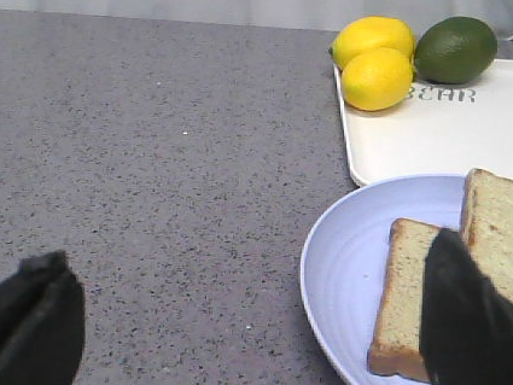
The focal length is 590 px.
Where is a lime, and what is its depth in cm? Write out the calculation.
Pixel: (454, 51)
Opposite edges: (415, 50), (496, 50)
Apparent size = 496 - 415 = 81 px
Physical size: about 7.8 cm
Distance = focal length * physical size / apparent size = 590 * 7.8 / 81 = 56.8 cm
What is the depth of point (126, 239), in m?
0.396
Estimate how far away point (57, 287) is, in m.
0.093
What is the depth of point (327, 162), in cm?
48.8
